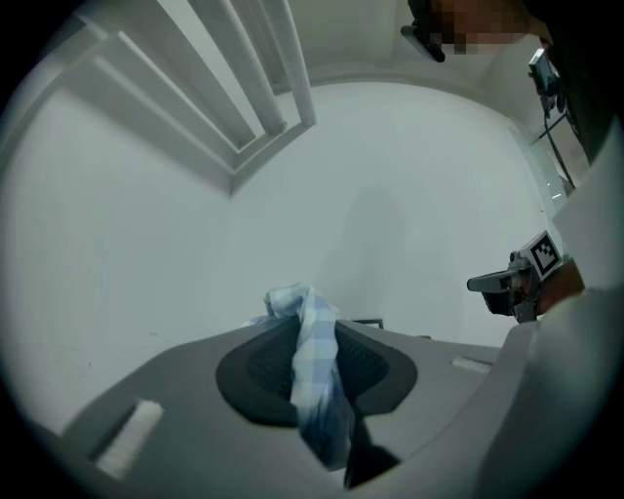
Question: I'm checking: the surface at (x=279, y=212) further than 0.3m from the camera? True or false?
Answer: true

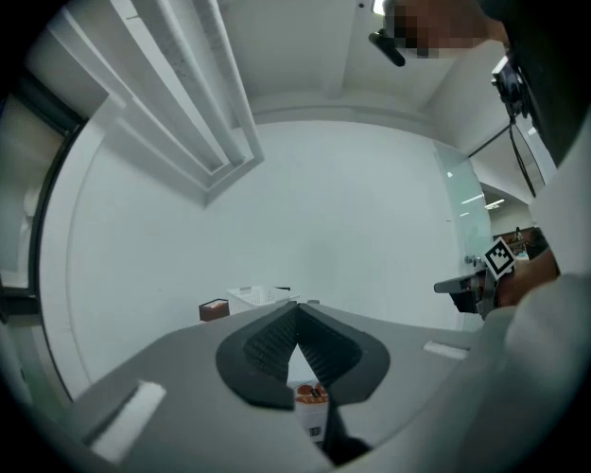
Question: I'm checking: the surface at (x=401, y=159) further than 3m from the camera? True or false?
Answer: false

